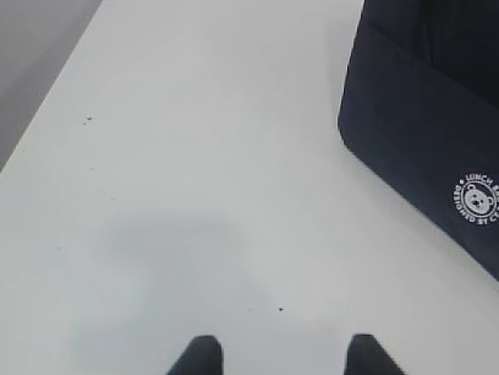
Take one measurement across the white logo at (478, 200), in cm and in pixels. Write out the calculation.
Actual size ~ 3.2 cm
Edges: (478, 174), (478, 224)
Size in the image = 224 - 174 = 50 px
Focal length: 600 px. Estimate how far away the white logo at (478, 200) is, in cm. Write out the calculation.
Distance from the camera = focal length * actual size / size in the image = 600 * 3.2 / 50 = 38.4 cm
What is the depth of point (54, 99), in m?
0.514
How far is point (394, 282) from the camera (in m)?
0.387
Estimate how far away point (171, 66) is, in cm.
53.8
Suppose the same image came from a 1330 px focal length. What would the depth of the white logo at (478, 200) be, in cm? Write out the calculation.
Distance from the camera = focal length * actual size / size in the image = 1330 * 3.2 / 50 = 85.1 cm
